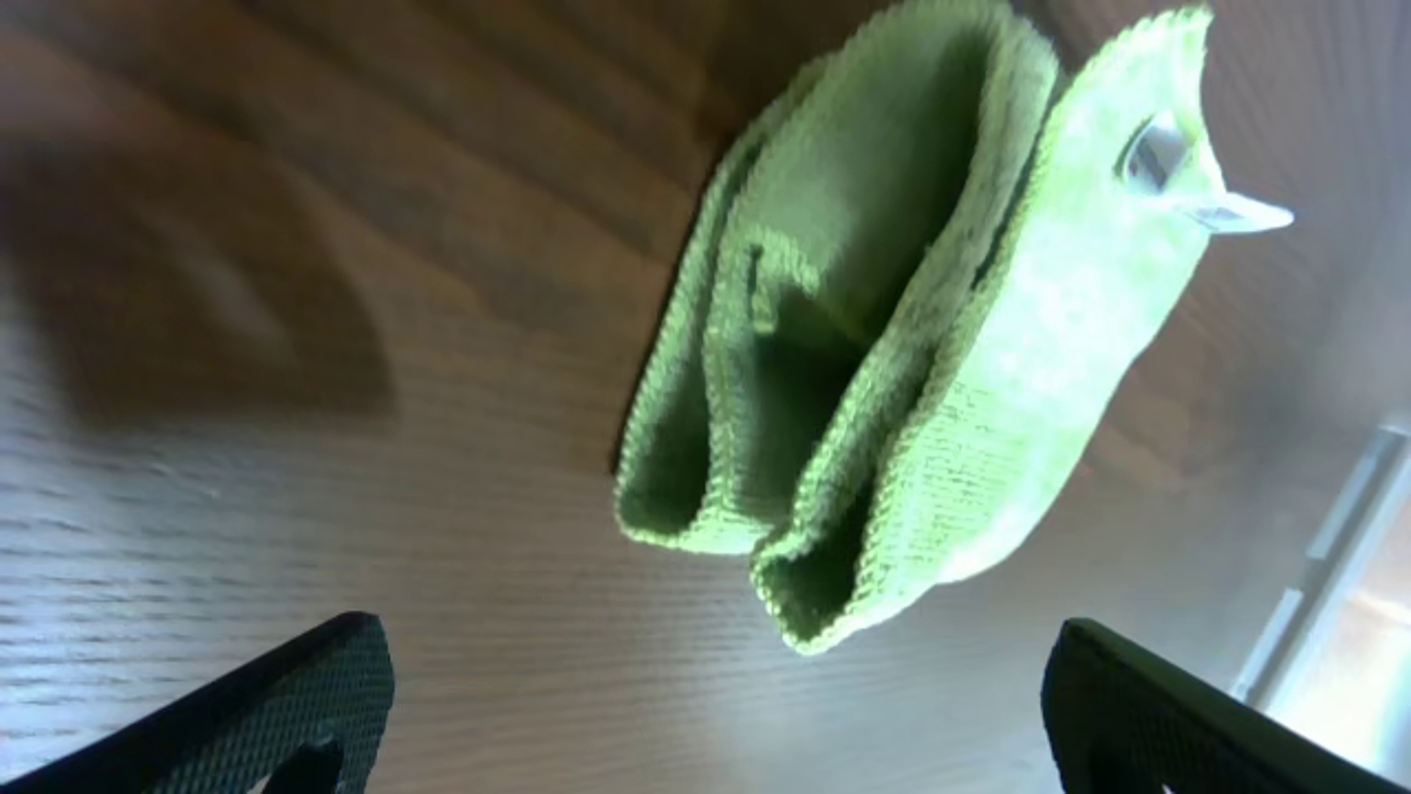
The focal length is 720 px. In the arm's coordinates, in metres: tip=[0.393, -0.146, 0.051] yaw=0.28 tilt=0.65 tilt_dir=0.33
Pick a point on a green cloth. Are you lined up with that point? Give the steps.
Green cloth: pixel (933, 279)
Going straight down, the gripper lands at: (517, 469)
Gap right in the image ≈ 0.053 m
Gap up in the image ≈ 0.040 m
Image right, in the arm's axes = (cos(yaw), sin(yaw)) = (cos(0.28), sin(0.28)) = (0.961, 0.276)
Image up, in the arm's axes = (-sin(yaw), cos(yaw)) = (-0.276, 0.961)
Move = gap right * image right + gap up * image up = 0.053 * (0.961, 0.276) + 0.040 * (-0.276, 0.961) = (0.040, 0.053) m
New position = tip + move = (0.393, -0.146) + (0.040, 0.053) = (0.433, -0.093) m
Length of the move = sqrt(0.040^2 + 0.053^2) = 0.066 m
Lined up (within 0.02 m)? 0.066 >= 0.02, so no
